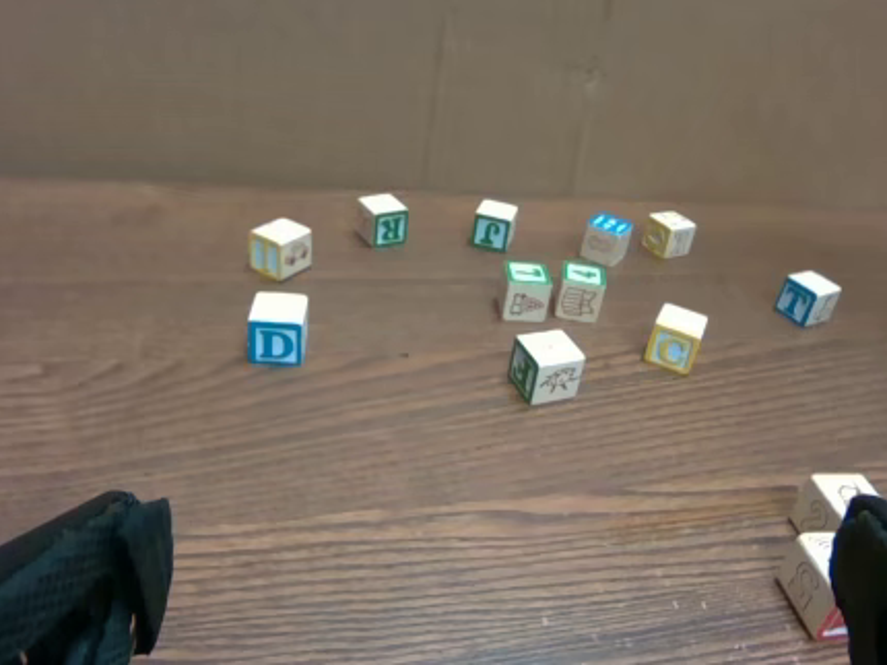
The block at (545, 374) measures 4.2 centimeters across.
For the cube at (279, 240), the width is 4.0 centimeters.
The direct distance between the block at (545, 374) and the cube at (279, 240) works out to 20.1 centimeters.
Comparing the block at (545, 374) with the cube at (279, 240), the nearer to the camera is the block.
